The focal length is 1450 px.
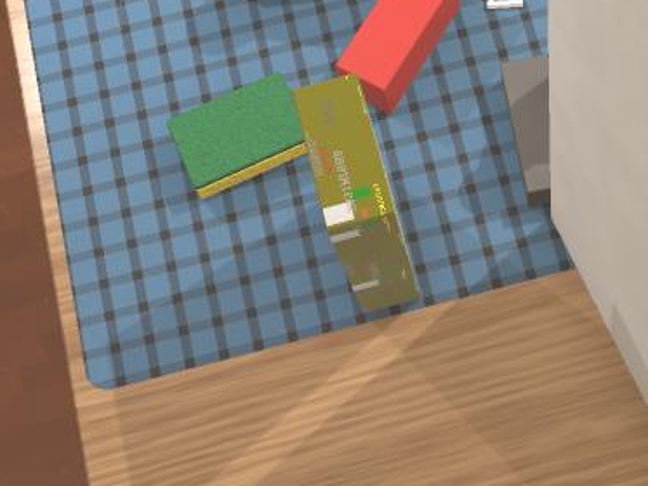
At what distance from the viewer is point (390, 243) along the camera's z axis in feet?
2.90

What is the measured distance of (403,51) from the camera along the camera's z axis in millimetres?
1015

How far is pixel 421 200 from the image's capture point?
102.1cm

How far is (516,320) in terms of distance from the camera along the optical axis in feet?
3.22

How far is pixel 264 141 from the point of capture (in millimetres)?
1028

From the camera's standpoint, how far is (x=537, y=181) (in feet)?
3.22

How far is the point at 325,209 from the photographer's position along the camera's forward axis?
2.773 feet

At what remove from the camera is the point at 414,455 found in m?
0.96
